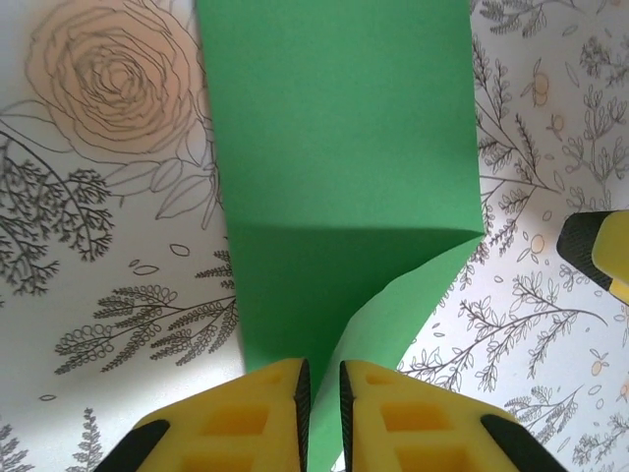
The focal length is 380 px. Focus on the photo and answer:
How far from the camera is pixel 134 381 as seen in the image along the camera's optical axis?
105 mm

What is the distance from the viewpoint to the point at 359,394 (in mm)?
72

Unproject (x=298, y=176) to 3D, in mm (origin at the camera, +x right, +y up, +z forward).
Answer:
(-6, 19, 119)

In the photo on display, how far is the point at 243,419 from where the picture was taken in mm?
72

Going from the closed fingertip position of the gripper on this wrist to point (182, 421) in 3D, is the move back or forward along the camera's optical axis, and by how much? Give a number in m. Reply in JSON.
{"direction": "back", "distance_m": 0.030}

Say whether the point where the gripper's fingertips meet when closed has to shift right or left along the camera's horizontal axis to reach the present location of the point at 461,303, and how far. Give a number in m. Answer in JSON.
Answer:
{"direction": "right", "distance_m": 0.057}

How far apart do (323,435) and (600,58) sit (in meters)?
0.21

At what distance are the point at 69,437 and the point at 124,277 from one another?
4.4cm

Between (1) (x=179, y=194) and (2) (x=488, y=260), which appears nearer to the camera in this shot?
(1) (x=179, y=194)

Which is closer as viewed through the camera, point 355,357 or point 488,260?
point 355,357

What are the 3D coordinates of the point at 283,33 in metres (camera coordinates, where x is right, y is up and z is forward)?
(-0.010, 0.060, 0.113)

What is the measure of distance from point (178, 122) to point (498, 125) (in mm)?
123

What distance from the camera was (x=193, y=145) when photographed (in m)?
0.11

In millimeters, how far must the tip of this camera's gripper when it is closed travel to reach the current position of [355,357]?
41

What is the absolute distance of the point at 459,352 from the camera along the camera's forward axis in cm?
15.8

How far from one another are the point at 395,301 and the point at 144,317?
83 millimetres

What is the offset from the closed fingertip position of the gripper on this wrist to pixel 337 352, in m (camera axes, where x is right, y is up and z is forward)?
(0.005, -0.005, 0.035)

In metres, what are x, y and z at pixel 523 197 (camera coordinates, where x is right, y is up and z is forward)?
(0.089, 0.017, 0.165)

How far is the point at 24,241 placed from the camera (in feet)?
0.30

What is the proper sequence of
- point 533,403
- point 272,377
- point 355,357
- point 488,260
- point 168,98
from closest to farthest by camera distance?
point 272,377 < point 168,98 < point 355,357 < point 488,260 < point 533,403

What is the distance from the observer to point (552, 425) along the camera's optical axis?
19.2 cm

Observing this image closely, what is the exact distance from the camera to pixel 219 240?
111mm

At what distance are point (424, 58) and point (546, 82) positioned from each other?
2.68 inches

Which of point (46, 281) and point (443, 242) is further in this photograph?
point (443, 242)

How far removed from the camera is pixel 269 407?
6.9cm

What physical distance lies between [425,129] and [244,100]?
66mm

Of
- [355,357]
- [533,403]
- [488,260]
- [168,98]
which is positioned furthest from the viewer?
[533,403]
